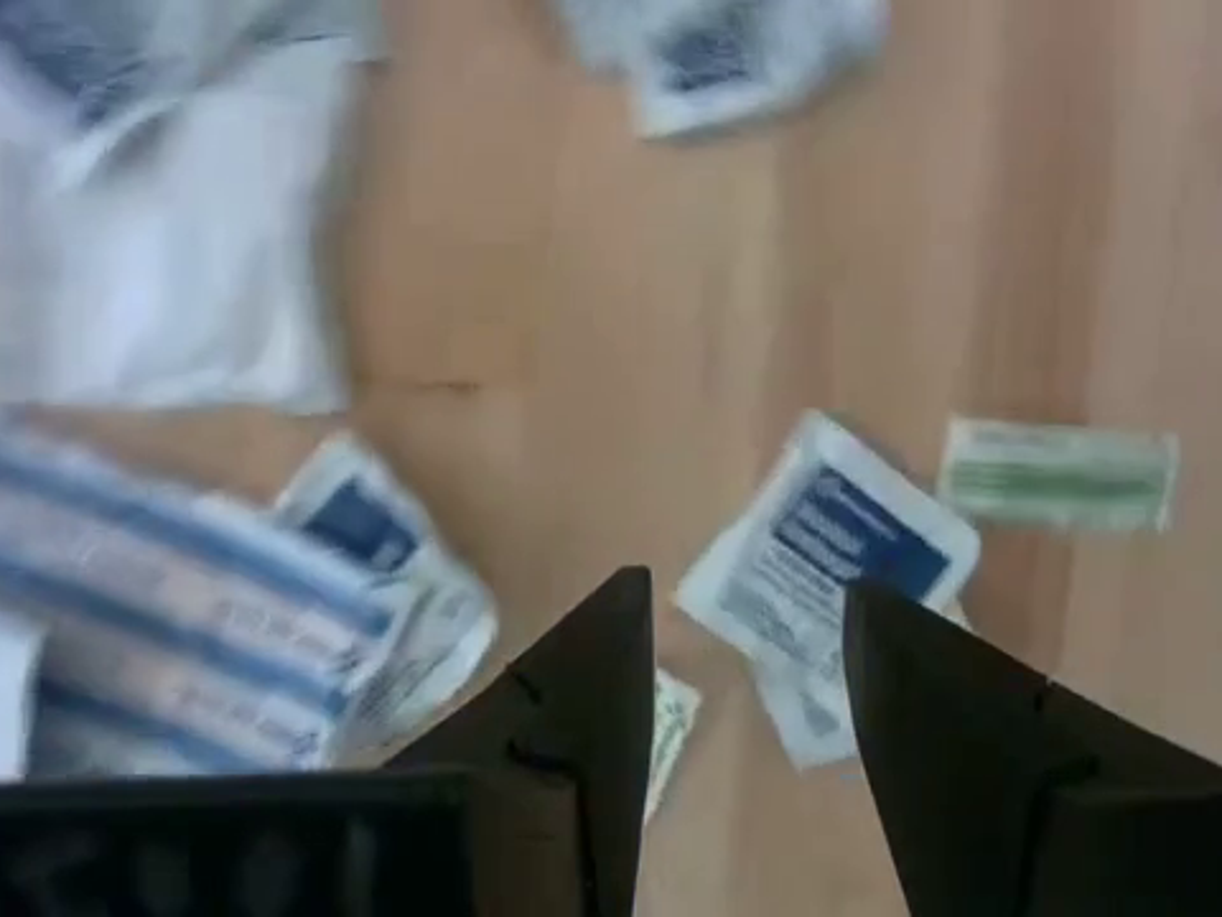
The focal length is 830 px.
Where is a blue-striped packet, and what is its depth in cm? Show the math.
Pixel: (227, 632)
Edges: (90, 722), (178, 486)
Size in the image = sqrt((178 - 90)^2 + (722 - 486)^2) = 252 px
True size ≈ 4.9 cm
Depth = focal length * true size / size in the image = 830 * 4.9 / 252 = 16.1 cm
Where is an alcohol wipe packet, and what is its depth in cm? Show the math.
Pixel: (843, 523)
Edges: (760, 665), (902, 476)
Size in the image = sqrt((902 - 760)^2 + (665 - 476)^2) = 236 px
True size ≈ 5.3 cm
Depth = focal length * true size / size in the image = 830 * 5.3 / 236 = 18.6 cm
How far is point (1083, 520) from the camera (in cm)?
19.6
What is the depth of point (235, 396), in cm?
15.2
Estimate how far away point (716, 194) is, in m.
0.164
